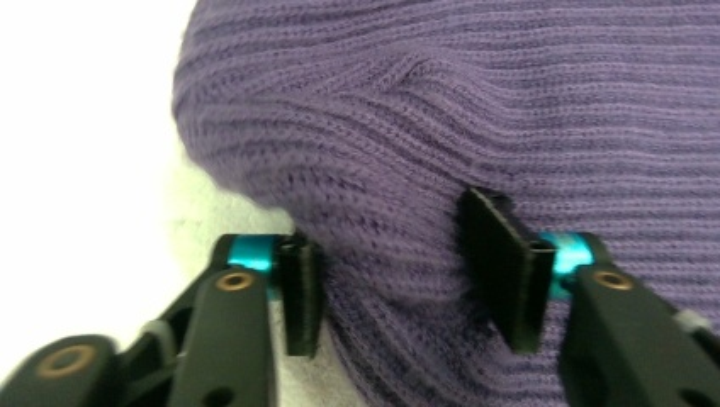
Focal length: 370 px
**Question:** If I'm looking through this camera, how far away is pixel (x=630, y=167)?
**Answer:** 9.2 centimeters

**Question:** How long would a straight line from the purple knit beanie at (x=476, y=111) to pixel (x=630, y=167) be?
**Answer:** 4.2 centimeters

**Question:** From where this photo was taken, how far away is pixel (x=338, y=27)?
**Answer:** 8.9 centimeters

